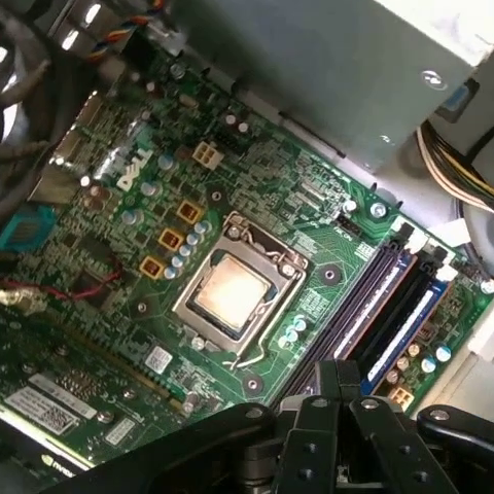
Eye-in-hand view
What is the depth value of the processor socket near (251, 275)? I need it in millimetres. 218
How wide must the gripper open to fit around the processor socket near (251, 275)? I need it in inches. 2.0
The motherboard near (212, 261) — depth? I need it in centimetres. 21.9
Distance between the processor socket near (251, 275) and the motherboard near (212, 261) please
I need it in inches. 0.9
